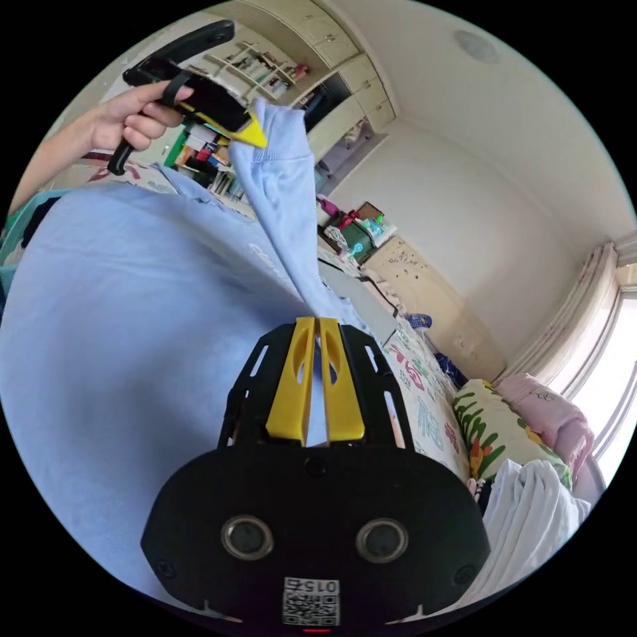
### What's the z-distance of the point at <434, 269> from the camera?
Close to 2.25 m.

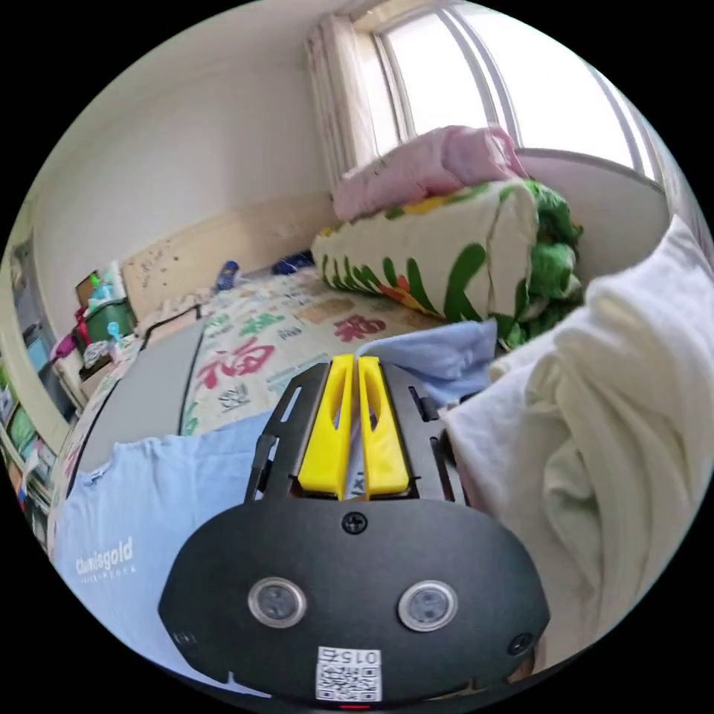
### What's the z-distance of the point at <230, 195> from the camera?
Close to 1.51 m.

